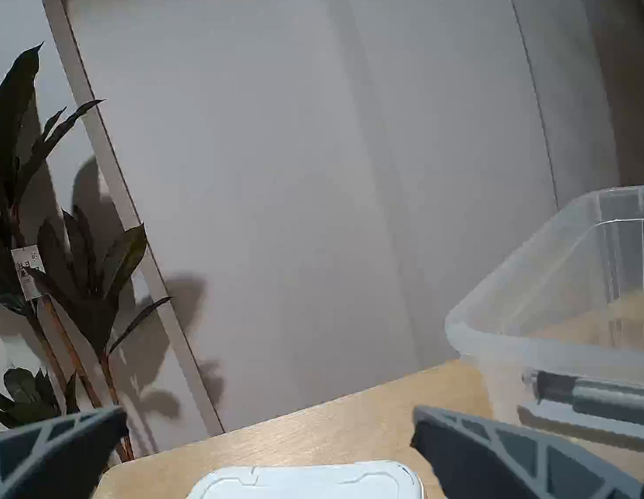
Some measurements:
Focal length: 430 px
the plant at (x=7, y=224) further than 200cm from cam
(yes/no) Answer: No
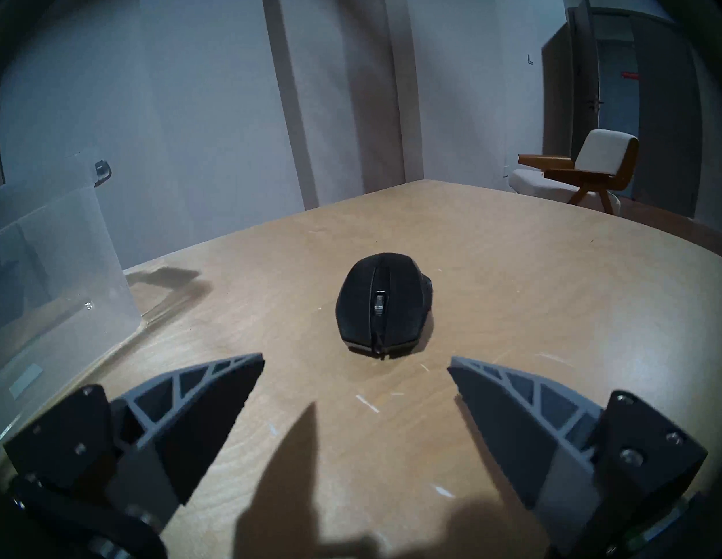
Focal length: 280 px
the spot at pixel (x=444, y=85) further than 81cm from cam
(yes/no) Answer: Yes
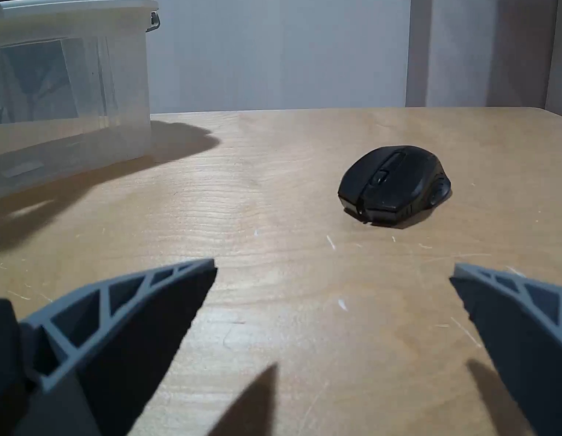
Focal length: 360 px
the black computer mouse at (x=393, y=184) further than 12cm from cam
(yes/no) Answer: Yes
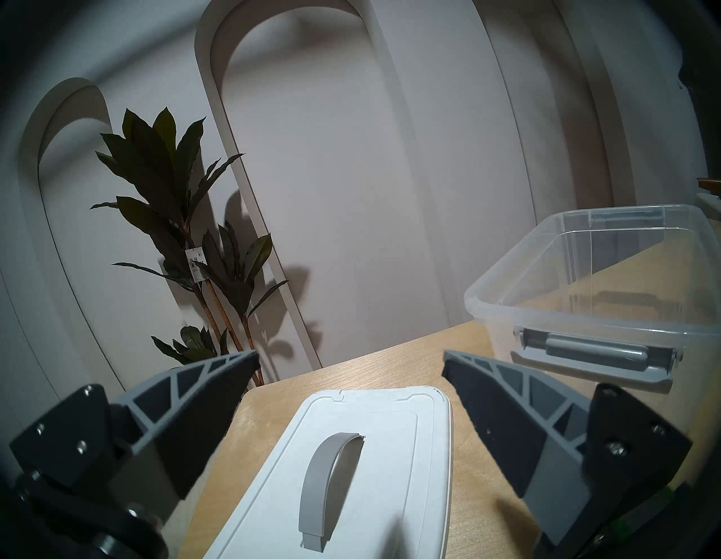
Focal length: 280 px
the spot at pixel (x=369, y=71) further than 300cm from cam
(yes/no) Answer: No
